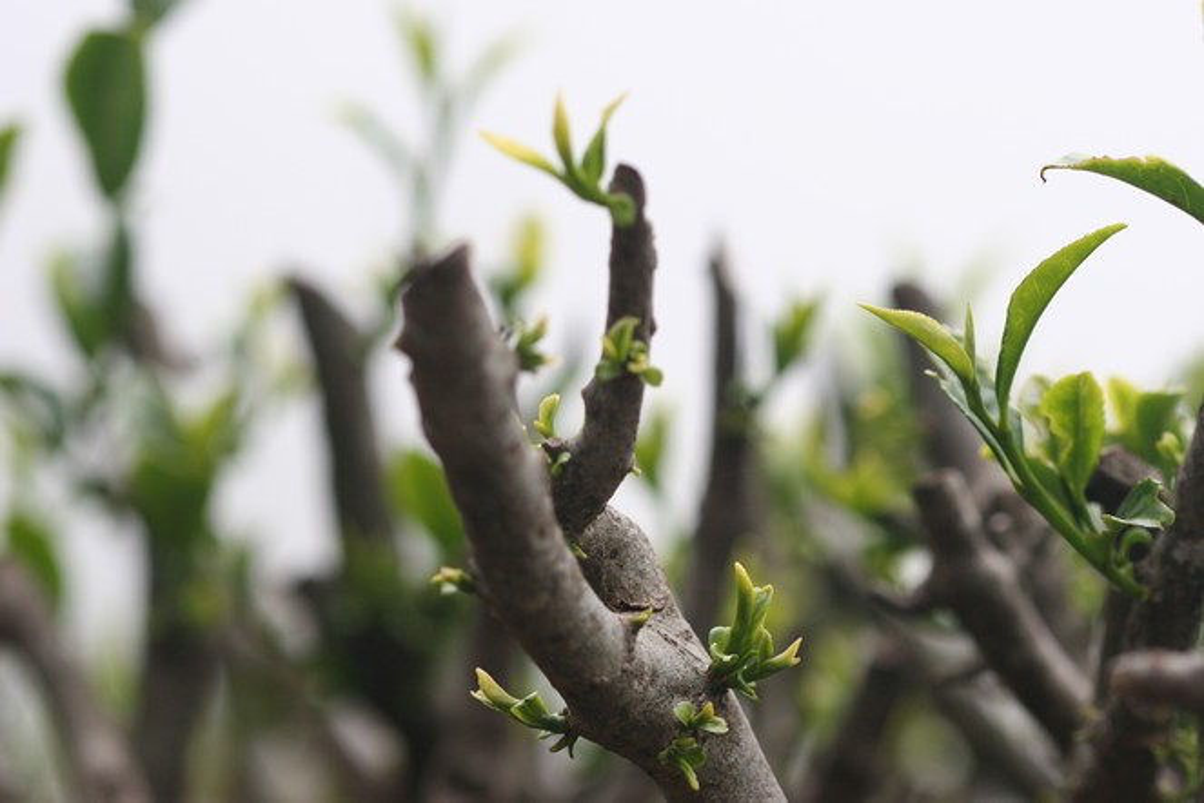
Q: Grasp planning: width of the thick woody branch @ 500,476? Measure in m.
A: about 0.013 m
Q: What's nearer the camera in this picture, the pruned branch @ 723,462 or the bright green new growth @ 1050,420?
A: the bright green new growth
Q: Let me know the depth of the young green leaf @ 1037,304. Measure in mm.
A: about 350 mm
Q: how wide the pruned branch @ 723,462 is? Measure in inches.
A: about 0.5 in
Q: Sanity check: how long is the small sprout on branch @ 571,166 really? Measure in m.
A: about 0.027 m
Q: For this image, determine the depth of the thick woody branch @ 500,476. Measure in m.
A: about 0.283 m
